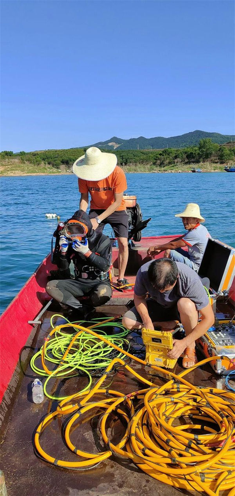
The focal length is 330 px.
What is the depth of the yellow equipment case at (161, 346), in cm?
277.5
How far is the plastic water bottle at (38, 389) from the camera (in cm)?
257.6
